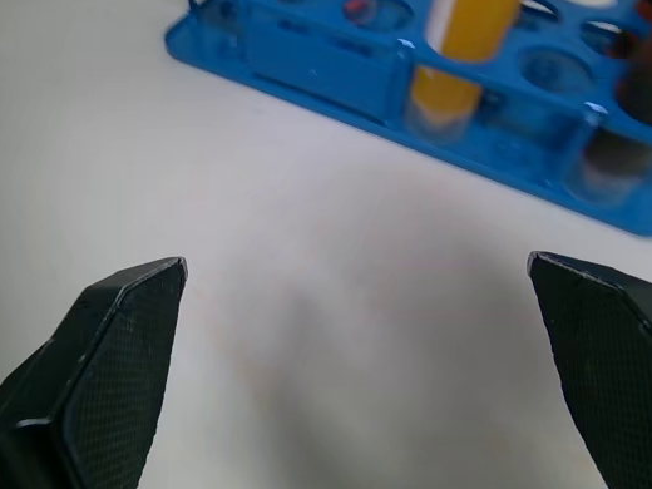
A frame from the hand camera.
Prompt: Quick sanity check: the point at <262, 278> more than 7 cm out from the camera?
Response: Yes

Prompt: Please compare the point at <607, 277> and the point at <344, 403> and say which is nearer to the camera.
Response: The point at <607, 277>

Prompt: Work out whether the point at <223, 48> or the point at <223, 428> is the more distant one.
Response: The point at <223, 48>

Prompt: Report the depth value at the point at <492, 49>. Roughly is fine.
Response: ~18 cm

